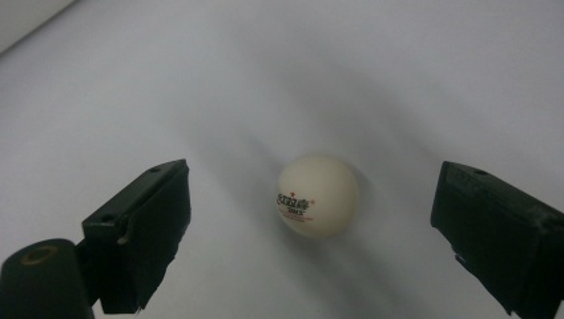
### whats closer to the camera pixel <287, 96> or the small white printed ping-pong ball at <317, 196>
That would be the small white printed ping-pong ball at <317, 196>.

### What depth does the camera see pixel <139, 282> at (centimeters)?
Close to 6.1 cm.

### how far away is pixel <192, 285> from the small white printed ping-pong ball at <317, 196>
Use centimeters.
About 8.8 cm apart.

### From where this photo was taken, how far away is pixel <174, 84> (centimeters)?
Close to 18.2 cm.

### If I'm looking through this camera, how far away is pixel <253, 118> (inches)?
It's roughly 6.9 in from the lens.

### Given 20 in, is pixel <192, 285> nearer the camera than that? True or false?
true

